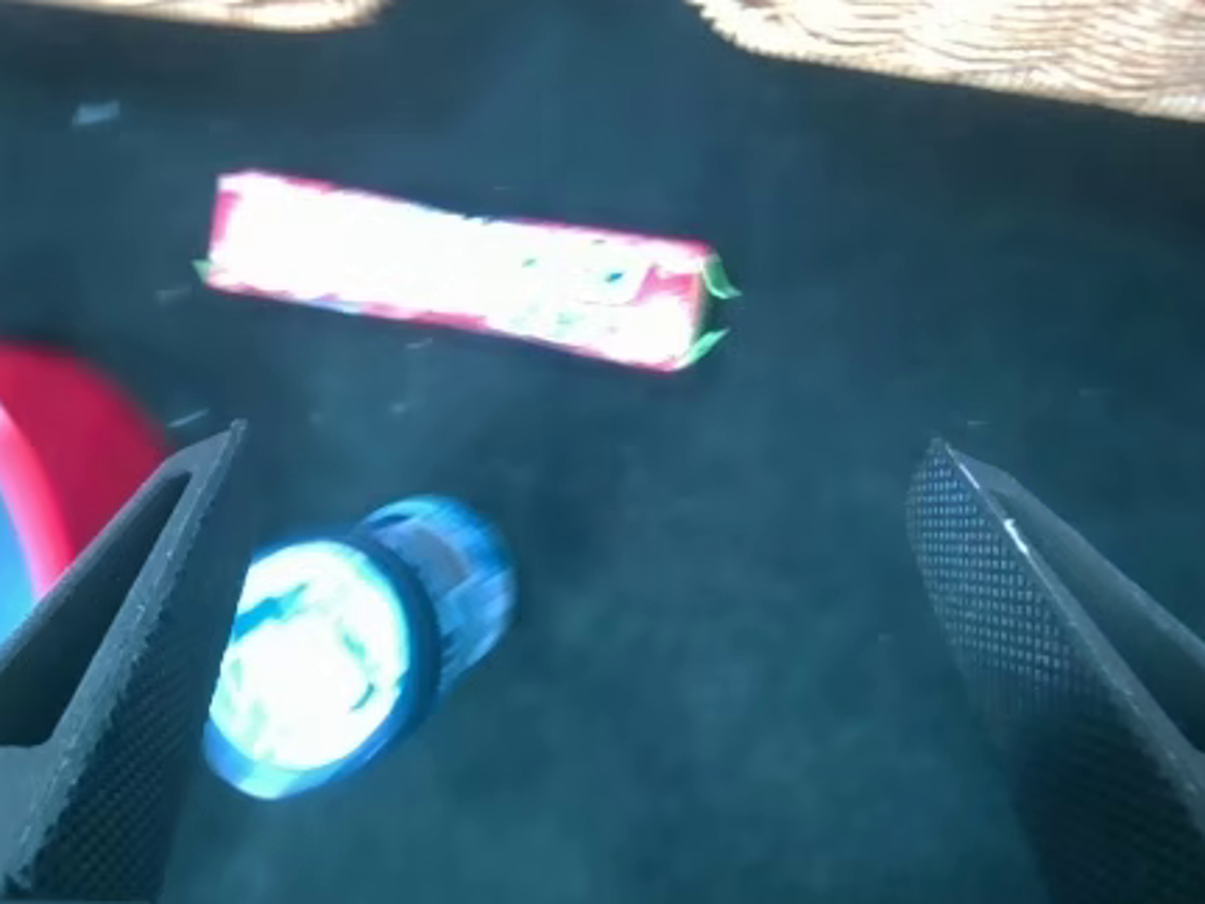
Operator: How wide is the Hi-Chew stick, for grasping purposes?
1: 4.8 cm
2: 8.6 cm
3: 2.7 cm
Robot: 3
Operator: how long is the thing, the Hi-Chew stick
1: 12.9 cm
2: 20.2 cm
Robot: 1
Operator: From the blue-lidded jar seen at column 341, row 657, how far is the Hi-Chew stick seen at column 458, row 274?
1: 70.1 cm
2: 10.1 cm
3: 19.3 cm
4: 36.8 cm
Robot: 2
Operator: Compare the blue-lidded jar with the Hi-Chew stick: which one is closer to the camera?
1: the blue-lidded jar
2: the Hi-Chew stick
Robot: 1
